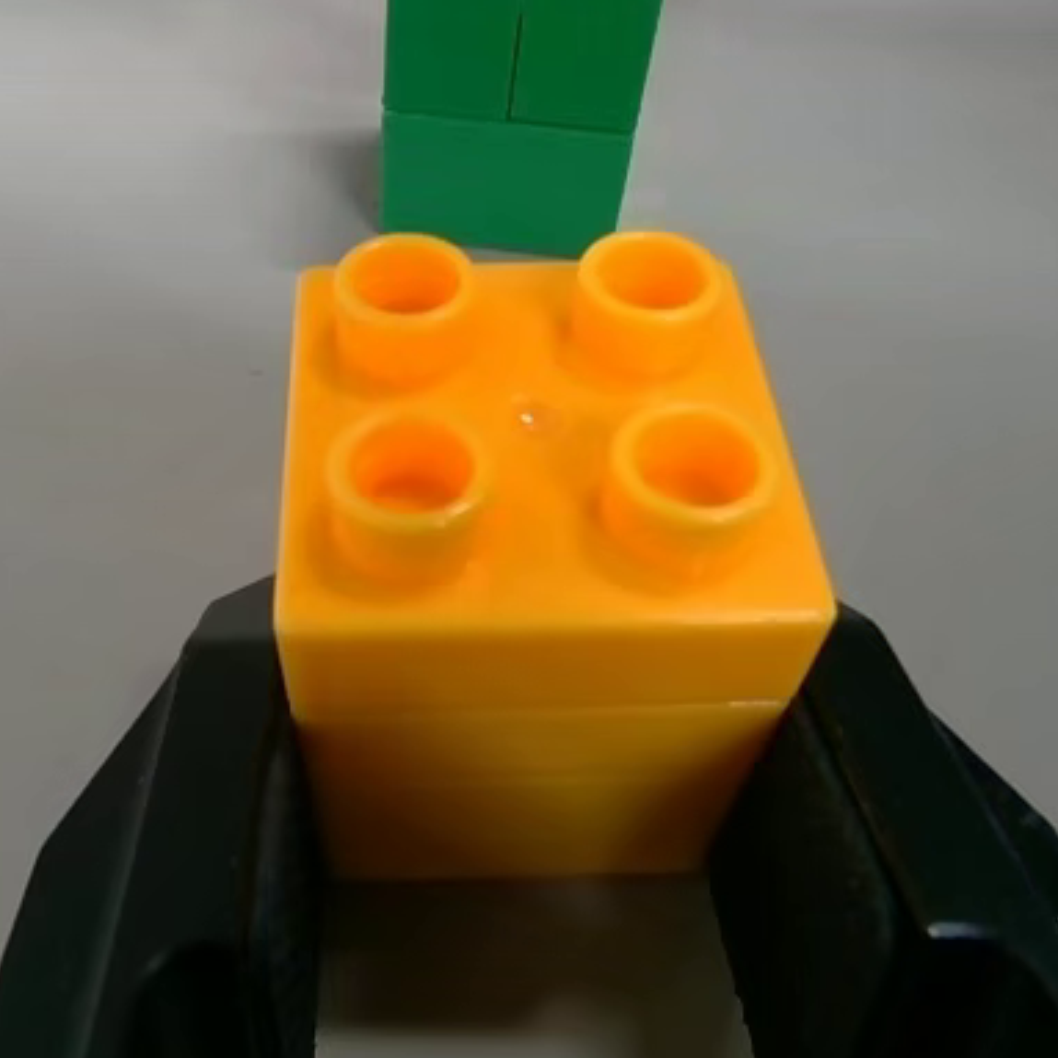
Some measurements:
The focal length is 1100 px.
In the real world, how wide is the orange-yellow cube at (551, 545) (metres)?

~0.033 m.

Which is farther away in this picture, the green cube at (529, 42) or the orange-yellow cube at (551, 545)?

The green cube.

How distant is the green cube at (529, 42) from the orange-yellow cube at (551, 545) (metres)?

~0.081 m.

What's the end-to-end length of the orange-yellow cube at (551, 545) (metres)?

~0.047 m.

